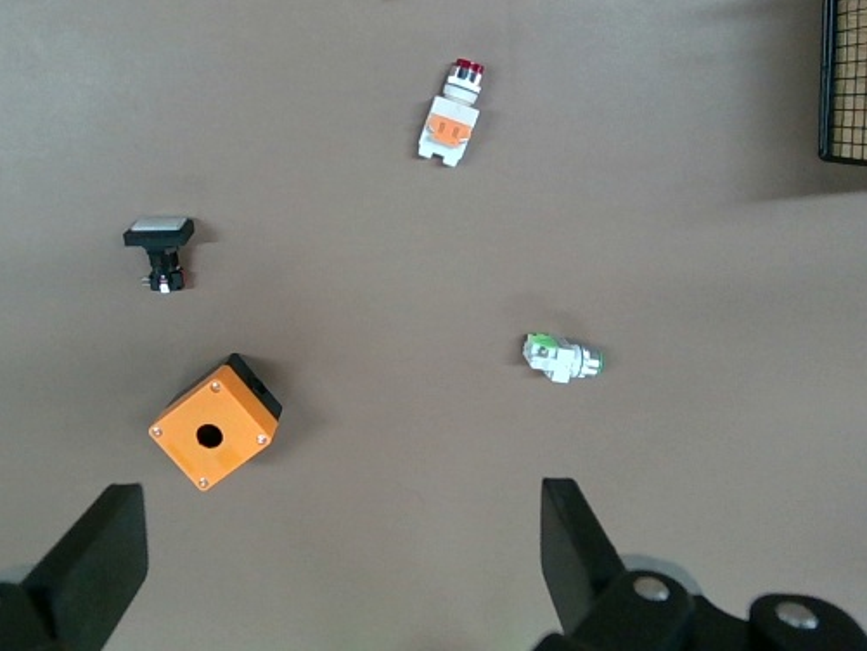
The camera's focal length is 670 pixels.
Report the depth value at the orange box. (Unit: mm) Reply in plain English. 545 mm from the camera.
will need to grip the orange box, how wide is it
(Unit: mm) Reply in plain English. Something like 95 mm.
